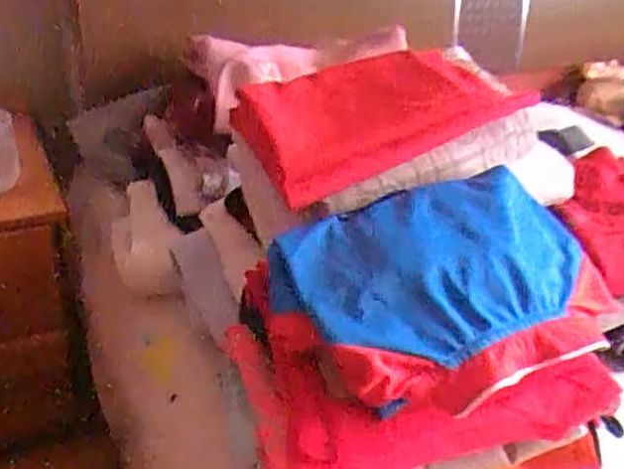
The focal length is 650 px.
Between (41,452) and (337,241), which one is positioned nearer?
(337,241)

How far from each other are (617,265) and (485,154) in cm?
19.8

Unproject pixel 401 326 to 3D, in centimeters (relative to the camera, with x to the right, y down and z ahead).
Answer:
(6.7, 6.9, 48.4)

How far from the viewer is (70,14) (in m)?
0.943

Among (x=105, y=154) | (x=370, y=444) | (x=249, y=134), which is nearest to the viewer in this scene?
(x=370, y=444)

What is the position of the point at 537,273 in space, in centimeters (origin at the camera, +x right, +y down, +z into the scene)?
(18.1, 3.1, 52.1)

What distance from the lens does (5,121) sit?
2.839ft

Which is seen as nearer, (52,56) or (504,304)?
(504,304)

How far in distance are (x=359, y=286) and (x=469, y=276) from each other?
0.278ft

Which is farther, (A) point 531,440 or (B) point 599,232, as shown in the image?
(B) point 599,232

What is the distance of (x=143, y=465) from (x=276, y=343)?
0.362 m

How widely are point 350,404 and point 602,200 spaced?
439 millimetres

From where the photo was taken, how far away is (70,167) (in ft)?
3.101

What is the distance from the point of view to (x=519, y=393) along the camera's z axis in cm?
51.9

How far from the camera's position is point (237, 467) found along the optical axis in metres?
0.738

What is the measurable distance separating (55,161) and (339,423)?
72.6 centimetres

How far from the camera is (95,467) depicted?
2.576 feet

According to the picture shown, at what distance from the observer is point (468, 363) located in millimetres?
467

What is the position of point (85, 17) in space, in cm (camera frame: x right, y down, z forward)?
(-33.9, -32.5, 96.5)

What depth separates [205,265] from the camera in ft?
2.298

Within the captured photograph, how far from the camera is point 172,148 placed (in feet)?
2.822

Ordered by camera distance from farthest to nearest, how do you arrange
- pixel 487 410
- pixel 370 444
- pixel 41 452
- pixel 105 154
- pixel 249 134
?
pixel 105 154 > pixel 41 452 > pixel 249 134 > pixel 487 410 > pixel 370 444

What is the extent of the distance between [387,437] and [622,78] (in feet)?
3.659
